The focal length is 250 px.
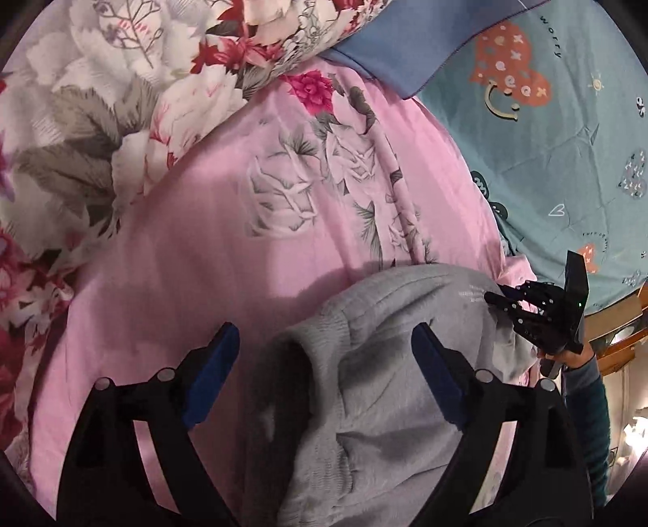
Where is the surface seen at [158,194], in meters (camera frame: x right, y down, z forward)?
(-0.087, -0.033, 0.108)

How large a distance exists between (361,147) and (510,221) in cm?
42.0

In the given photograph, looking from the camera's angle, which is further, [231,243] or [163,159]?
[231,243]

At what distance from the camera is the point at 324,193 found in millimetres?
172

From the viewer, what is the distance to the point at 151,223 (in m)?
0.102

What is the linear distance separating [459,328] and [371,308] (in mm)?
140

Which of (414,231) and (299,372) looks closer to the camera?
(299,372)

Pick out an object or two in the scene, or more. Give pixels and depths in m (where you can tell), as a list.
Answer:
- teal blanket [567,142]
- pink bedsheet [195,283]: 0.110 m
- gray pants [377,389]: 0.131 m
- dark sleeve [587,397]
- flowery pillow [101,101]

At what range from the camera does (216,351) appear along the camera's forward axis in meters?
0.086

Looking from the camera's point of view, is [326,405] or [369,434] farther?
[369,434]

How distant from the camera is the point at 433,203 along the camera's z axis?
0.274 m

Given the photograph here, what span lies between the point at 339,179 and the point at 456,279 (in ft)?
0.458

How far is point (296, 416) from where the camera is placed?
0.110m

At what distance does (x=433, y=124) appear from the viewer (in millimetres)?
305

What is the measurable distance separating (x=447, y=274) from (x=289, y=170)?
15.7 cm

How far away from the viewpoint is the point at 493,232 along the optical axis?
1.205 feet

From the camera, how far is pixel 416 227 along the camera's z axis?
0.768 ft

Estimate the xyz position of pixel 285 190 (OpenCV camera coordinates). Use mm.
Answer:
(-24, -43, 154)
